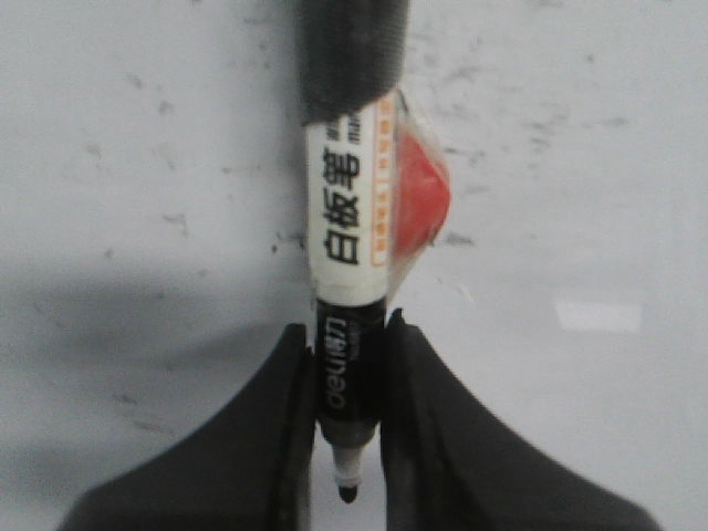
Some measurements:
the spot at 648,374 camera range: 151 mm
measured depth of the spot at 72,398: 167 mm
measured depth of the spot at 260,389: 91 mm
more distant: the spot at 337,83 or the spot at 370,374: The spot at 370,374
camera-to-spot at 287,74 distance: 115 mm
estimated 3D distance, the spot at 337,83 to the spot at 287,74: 33 mm
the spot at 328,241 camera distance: 99 mm
